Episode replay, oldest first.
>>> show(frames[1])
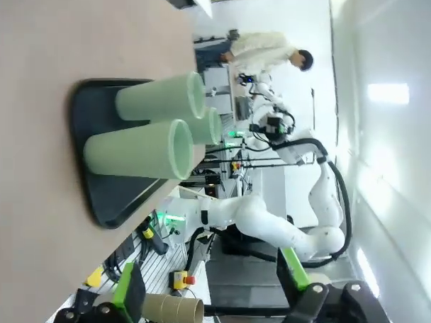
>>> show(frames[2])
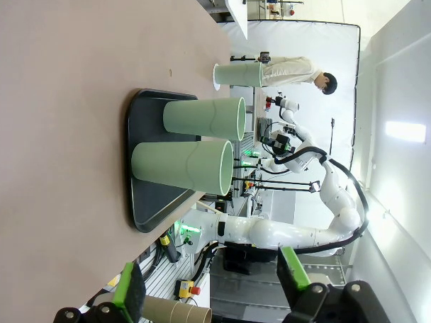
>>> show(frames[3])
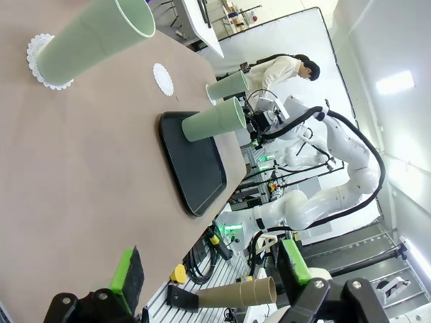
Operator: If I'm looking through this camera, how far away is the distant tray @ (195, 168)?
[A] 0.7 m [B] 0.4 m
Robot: [A]
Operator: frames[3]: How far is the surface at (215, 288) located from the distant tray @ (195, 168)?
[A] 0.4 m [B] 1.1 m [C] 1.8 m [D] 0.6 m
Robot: [A]
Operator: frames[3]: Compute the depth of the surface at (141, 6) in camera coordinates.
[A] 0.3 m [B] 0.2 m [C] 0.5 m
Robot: [A]
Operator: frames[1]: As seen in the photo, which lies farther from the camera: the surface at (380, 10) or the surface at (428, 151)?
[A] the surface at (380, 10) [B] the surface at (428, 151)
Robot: [A]
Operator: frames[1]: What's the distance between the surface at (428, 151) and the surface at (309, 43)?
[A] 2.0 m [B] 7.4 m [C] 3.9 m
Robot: [A]
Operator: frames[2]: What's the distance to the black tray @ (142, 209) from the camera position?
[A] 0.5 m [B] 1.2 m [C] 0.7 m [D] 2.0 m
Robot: [A]
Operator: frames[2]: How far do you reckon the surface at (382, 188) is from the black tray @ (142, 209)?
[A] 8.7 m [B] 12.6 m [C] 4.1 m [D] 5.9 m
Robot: [C]
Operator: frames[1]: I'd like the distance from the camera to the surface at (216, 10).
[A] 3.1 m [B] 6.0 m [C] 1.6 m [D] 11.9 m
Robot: [A]
